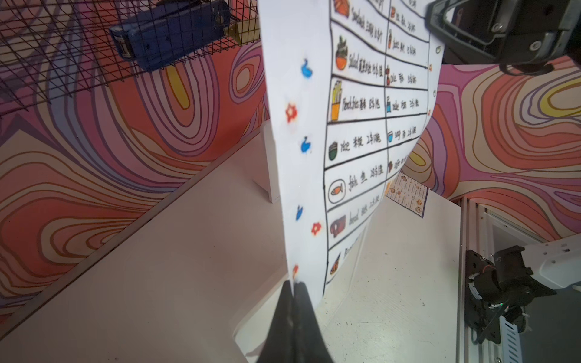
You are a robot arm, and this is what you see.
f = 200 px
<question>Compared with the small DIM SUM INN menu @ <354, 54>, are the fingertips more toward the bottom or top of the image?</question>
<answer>Bottom.</answer>
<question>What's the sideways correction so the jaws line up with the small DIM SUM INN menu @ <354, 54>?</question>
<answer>Right 31 mm.</answer>
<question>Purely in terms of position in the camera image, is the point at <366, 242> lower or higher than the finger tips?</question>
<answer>Higher.</answer>
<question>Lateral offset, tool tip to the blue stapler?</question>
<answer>Left 119 mm.</answer>
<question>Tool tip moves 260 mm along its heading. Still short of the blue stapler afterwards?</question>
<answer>No.</answer>
